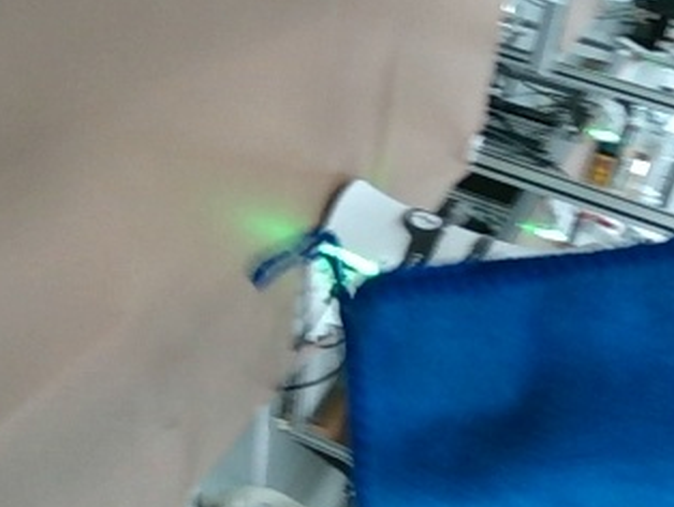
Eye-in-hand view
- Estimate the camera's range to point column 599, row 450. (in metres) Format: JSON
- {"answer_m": 0.169}
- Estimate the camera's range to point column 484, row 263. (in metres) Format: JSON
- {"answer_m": 0.184}
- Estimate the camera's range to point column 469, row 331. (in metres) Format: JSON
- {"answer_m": 0.180}
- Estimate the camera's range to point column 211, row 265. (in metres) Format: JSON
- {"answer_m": 0.844}
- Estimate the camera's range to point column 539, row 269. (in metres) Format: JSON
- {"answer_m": 0.180}
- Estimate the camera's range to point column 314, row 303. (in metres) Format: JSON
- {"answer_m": 1.114}
